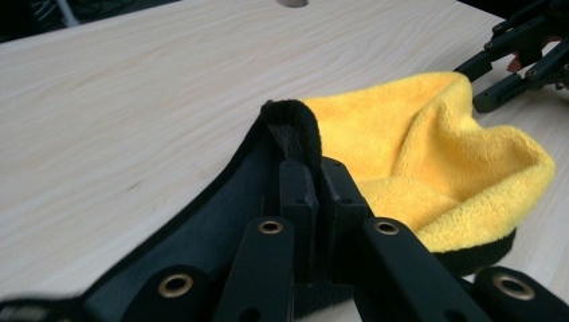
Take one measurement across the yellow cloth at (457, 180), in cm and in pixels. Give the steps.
Actual size ≈ 15.7 cm
Edges: (360, 90), (512, 230)
Size in pixels = √((512 − 360)² + (230 − 90)²) = 207 px
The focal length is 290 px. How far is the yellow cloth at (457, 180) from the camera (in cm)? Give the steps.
Depth = focal length × actual size / size in pixels = 290 × 15.7 / 207 = 22.0 cm
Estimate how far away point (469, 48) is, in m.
0.389
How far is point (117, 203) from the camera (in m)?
0.202
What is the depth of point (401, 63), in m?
0.350
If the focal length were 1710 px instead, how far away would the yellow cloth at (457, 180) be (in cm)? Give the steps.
Depth = focal length × actual size / size in pixels = 1710 × 15.7 / 207 = 129.7 cm
